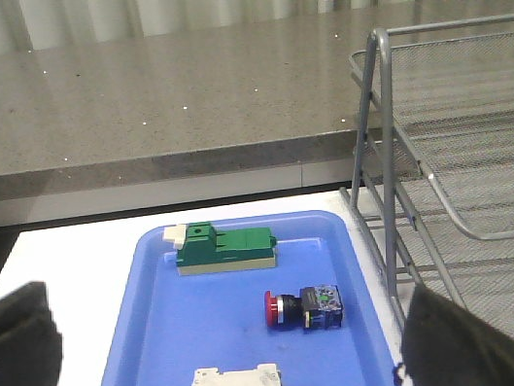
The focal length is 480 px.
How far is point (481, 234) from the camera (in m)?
0.35
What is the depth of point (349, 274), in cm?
50.8
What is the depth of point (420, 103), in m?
0.53
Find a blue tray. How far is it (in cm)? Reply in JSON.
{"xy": [181, 325], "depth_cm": 51.0}
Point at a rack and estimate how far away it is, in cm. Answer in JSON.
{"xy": [453, 174], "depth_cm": 41.3}
